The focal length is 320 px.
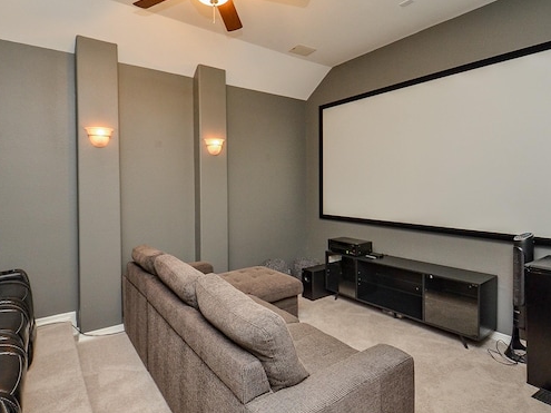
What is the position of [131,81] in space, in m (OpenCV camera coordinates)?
(-1.68, -1.45, 3.62)

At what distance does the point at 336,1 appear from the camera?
303 cm

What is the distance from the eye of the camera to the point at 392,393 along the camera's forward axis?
1554mm

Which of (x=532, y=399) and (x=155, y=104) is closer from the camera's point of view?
(x=532, y=399)

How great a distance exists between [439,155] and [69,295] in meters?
4.31

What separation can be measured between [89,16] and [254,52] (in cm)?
190

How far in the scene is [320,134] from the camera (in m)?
5.06

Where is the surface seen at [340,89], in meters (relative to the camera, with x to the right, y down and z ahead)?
(0.96, -1.76, 4.72)

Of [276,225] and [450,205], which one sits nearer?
[450,205]

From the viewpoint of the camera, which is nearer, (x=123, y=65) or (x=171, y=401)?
(x=171, y=401)

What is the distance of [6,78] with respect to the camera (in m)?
2.94

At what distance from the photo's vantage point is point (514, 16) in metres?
3.00

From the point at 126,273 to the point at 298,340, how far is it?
200 centimetres

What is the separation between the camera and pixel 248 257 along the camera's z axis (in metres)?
4.73

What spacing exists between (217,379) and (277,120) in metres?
4.11

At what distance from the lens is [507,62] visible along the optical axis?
9.99ft

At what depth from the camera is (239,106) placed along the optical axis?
4.54 m

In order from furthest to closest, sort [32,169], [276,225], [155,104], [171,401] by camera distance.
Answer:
[276,225]
[155,104]
[32,169]
[171,401]

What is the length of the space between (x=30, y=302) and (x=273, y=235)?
3.13m

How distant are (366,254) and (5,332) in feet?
11.8

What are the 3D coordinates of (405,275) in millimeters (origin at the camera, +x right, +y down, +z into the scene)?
(1518, 802, 3766)

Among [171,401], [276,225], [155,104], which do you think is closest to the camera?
[171,401]

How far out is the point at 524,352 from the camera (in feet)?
9.67
